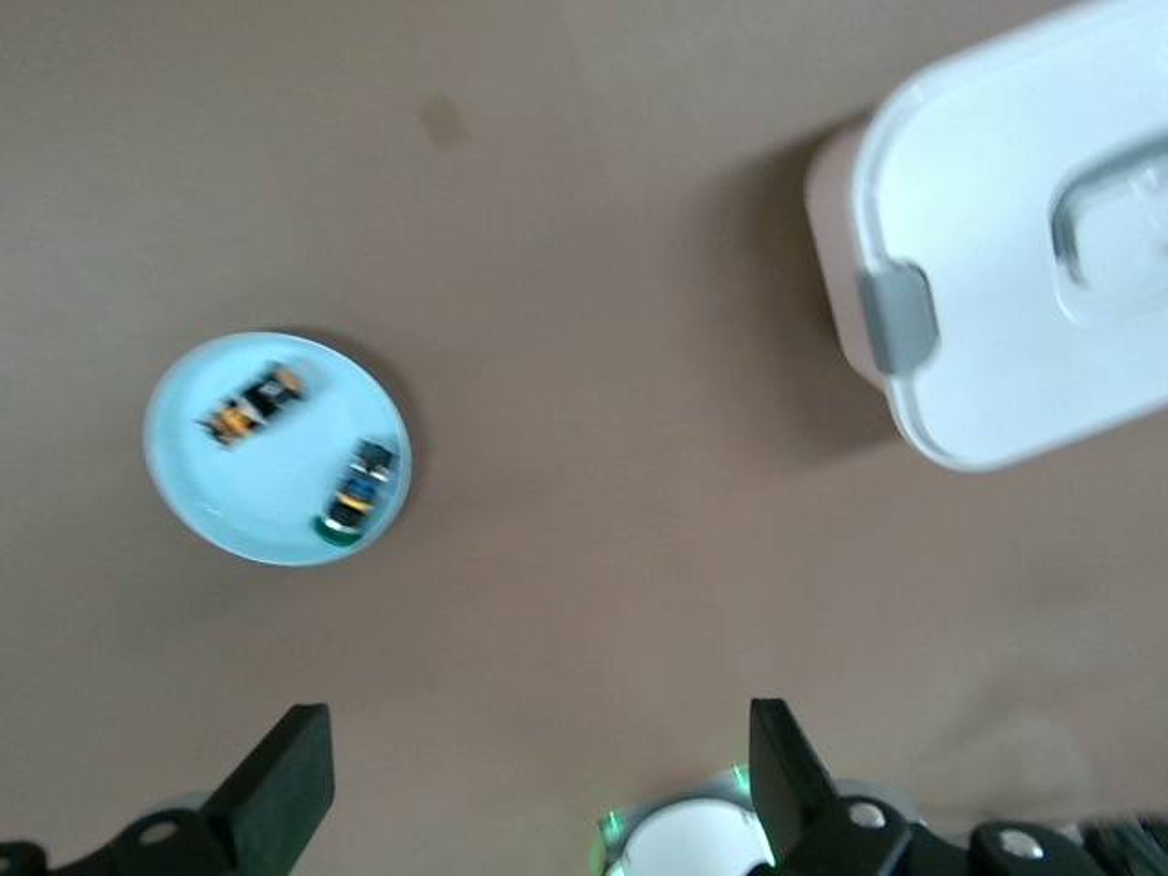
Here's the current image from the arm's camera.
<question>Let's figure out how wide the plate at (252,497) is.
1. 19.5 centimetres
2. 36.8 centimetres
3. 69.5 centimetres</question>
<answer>1</answer>
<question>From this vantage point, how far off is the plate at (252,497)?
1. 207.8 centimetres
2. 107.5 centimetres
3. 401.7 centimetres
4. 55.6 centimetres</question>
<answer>4</answer>
